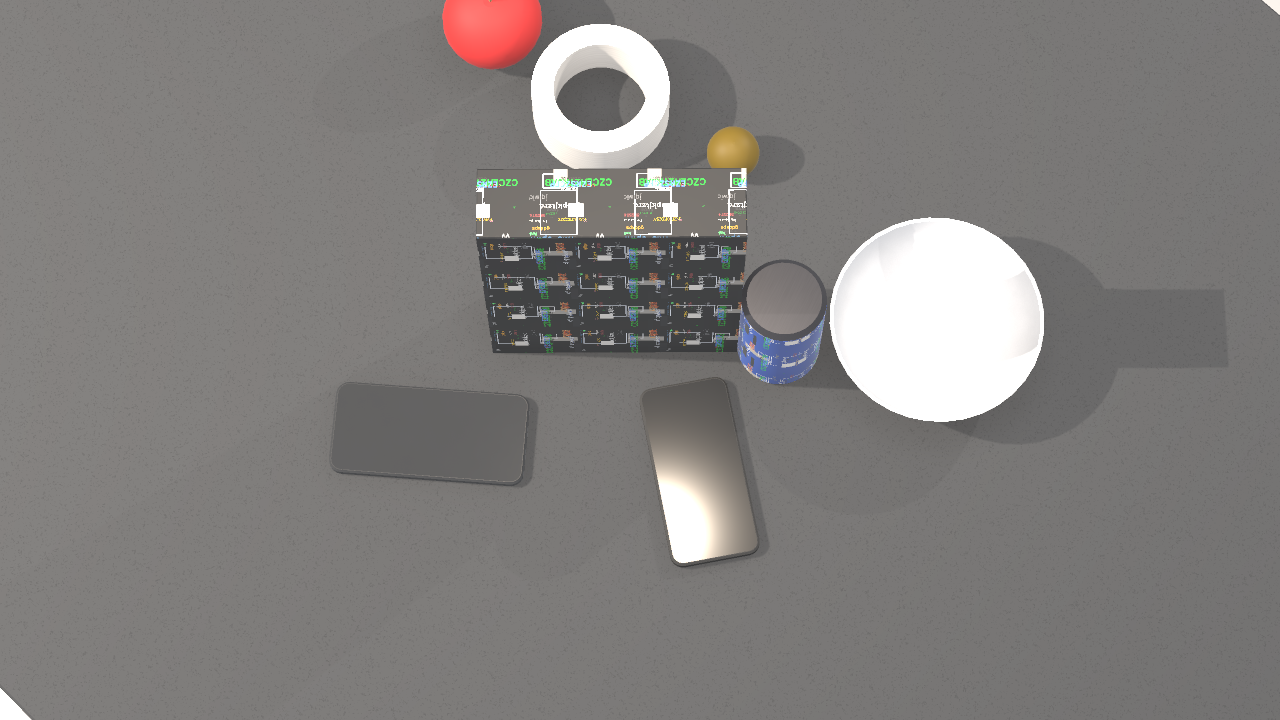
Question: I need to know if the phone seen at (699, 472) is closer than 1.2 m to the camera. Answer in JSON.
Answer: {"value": false}

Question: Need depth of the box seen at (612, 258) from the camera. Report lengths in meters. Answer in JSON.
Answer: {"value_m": 2.35}

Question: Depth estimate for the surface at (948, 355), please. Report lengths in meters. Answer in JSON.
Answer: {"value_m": 2.57}

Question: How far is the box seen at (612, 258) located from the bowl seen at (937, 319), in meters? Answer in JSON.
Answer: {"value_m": 0.34}

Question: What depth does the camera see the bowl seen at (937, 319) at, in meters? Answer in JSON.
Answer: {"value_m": 2.58}

